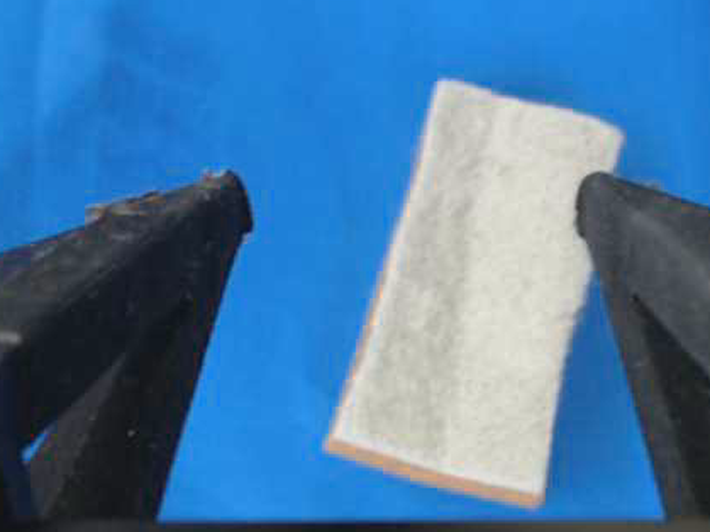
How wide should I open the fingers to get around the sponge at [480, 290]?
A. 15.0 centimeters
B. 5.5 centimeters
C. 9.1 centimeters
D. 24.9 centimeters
B
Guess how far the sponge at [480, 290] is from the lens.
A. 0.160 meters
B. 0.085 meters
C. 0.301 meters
C
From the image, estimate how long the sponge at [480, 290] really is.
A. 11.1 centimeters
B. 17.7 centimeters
A
